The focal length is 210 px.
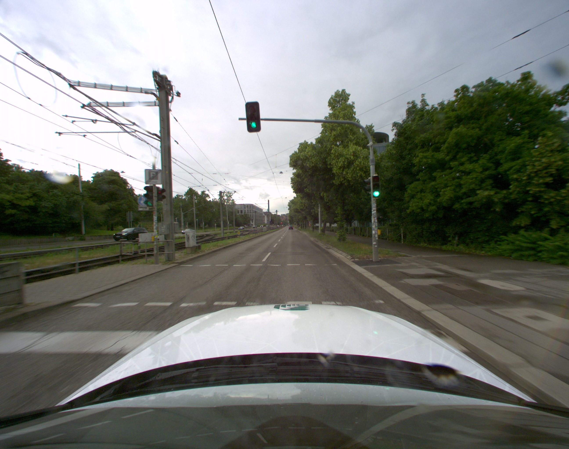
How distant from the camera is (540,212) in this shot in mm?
7223

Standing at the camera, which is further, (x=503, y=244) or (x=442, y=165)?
(x=442, y=165)

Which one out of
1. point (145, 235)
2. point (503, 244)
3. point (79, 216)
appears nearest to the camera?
point (503, 244)

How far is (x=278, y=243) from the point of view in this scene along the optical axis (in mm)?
18100

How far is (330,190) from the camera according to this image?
59.9 ft

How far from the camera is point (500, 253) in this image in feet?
27.3

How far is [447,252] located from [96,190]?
5656 centimetres

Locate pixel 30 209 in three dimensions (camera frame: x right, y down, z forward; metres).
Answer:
(-28.83, -1.58, 23.83)

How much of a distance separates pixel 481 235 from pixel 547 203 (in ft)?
7.53

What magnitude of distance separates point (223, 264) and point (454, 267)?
311 inches

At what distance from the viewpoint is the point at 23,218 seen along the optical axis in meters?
23.2

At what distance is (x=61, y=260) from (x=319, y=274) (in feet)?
40.7

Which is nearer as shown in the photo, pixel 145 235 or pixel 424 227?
pixel 424 227

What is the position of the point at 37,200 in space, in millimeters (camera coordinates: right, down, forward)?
(-28706, -2522, 24376)

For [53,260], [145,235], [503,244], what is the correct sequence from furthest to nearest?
1. [145,235]
2. [53,260]
3. [503,244]

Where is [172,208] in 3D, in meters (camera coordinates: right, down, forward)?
(-5.14, -0.66, 9.47)

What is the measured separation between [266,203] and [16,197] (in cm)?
3894

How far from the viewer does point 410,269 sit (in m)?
6.44

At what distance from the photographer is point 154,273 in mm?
7012

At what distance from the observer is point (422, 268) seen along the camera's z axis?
21.5 ft

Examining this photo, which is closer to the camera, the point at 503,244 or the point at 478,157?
the point at 503,244

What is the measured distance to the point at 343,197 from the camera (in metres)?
15.7

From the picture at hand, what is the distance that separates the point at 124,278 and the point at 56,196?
31.1m
